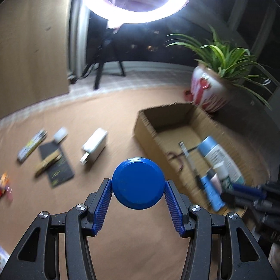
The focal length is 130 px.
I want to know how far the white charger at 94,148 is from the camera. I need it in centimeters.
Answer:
~20.7 cm
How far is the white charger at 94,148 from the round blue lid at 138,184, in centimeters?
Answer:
~12.2 cm
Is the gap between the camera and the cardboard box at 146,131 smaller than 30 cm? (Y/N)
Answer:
Y
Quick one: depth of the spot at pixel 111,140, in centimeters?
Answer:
~26.4 cm
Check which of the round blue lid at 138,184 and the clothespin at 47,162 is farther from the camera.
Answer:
the clothespin
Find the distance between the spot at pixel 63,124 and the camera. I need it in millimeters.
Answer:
~262 mm
